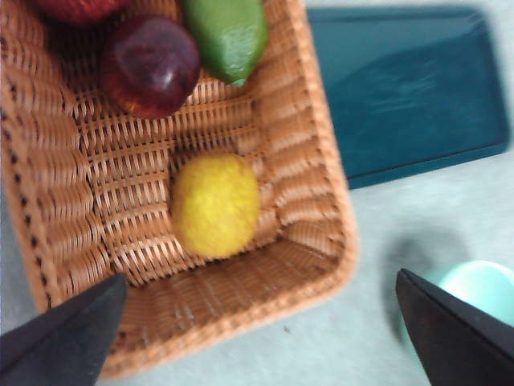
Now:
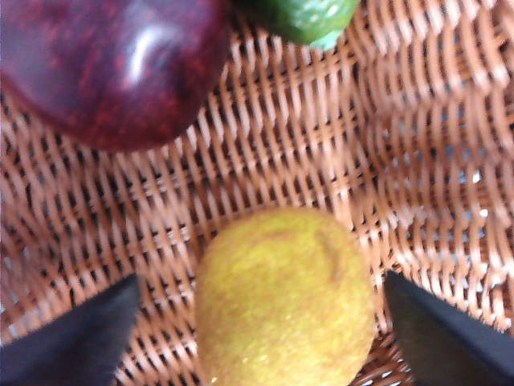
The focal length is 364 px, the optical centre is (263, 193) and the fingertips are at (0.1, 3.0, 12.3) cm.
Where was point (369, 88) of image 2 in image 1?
[259, 112]
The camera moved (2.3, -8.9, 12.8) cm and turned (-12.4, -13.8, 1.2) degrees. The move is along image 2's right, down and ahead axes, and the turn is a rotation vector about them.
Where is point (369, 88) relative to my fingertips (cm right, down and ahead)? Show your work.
Match in image 1: (259, 112)
Lens distortion: small
With the camera's turn undone = (259, 112) rotated by (12.4, 13.8, -1.2) degrees = (349, 19)
Shift in y = 19 - 88 = -69 px
Pixels from centre = 19 - 193 = -174 px
Depth = (focal length × move down - pixels from centre × move ahead) / shift = (364 × (-8.9) - (-174) × 12.8) / (-69) = (-3239.6 - (-2227.2)) / (-69) = -1012.4 / (-69) = 14.7 cm
Right of the camera = (x - centre x) × depth / focal length = (369 - 263) × 14.7 / 364 = 4.3 cm
Down from the camera = (y - centre y) × depth / focal length = (88 - 193) × 14.7 / 364 = -4.2 cm
Offset = (right, down, depth) - fingertips = (4.3, -4.2, 14.7) - (0.1, 3.0, 12.3) = (4.2, -7.2, 2.4) cm
Between the fingers? no
